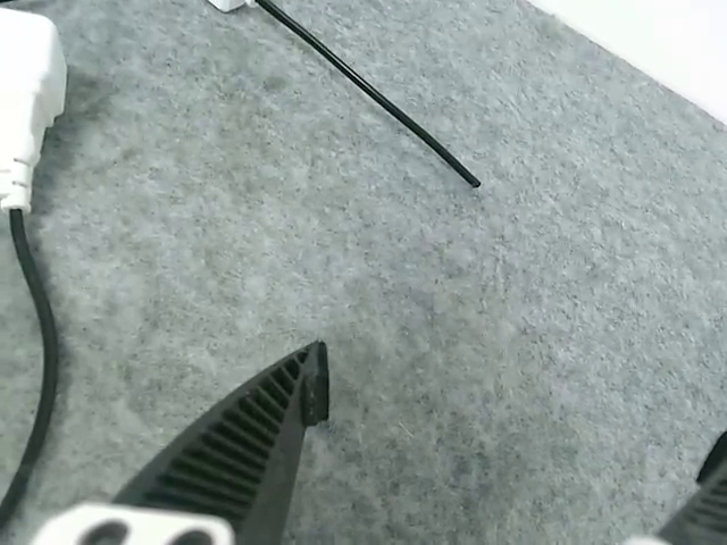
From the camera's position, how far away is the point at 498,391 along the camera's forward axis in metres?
0.198

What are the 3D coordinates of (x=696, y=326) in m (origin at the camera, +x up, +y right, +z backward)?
(-0.026, 0.163, -0.259)

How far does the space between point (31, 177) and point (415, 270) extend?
0.441 feet

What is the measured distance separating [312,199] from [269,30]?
0.298ft

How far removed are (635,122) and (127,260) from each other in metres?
0.302

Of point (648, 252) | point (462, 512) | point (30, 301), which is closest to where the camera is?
point (30, 301)

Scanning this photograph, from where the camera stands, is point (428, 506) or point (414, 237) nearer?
point (428, 506)

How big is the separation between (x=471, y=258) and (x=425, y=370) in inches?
2.30

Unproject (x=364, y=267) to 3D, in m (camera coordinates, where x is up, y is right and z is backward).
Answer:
(0.003, -0.004, -0.198)

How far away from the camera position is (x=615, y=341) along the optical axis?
23.3 cm

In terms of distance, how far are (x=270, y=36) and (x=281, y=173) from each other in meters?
0.075

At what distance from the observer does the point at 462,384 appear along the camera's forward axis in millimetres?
193

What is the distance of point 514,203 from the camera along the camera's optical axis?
0.247 metres

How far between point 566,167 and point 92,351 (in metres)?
0.236

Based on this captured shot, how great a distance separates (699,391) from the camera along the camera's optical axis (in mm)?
239

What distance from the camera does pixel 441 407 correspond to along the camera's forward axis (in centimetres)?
18.5

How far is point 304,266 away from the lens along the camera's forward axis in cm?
18.8

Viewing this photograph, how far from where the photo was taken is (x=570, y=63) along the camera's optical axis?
0.324 m

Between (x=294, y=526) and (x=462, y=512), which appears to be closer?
(x=294, y=526)

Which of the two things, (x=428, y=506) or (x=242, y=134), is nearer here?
(x=428, y=506)

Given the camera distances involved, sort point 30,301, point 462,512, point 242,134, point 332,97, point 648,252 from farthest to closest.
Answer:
point 648,252, point 332,97, point 242,134, point 462,512, point 30,301

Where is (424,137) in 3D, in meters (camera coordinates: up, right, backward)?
(0.064, 0.024, -0.239)

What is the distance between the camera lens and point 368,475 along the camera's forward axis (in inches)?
6.49
